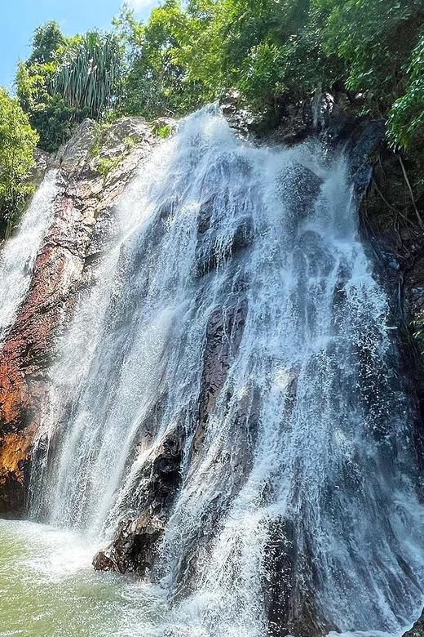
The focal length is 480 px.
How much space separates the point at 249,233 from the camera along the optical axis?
10.4 m

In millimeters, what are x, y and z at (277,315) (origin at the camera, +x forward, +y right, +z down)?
(8492, 1169, -51)

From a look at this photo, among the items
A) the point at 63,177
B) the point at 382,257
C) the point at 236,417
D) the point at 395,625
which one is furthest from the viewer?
the point at 63,177

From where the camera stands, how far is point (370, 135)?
1104cm

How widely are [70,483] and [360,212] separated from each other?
310 inches

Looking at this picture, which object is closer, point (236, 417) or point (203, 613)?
point (203, 613)

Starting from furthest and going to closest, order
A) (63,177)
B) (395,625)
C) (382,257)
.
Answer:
(63,177) → (382,257) → (395,625)

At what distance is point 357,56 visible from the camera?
846cm

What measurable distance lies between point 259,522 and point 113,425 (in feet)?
13.8

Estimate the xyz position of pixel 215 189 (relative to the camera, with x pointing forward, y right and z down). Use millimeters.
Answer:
(12109, 93, -3282)

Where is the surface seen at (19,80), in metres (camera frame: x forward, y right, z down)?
(24.61, -9.91, -12.27)

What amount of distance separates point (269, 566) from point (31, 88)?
2622cm

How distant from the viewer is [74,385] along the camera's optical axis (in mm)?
10695

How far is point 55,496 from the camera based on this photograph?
9.22 meters

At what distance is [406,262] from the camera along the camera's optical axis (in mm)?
8562

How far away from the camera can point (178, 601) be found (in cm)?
559

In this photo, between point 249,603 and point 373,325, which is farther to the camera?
point 373,325

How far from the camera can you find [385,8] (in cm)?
753

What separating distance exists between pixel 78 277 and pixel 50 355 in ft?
9.48

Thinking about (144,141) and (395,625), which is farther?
(144,141)

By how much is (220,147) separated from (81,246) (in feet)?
16.8

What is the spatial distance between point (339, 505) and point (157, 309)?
595 cm

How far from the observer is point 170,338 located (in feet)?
30.9
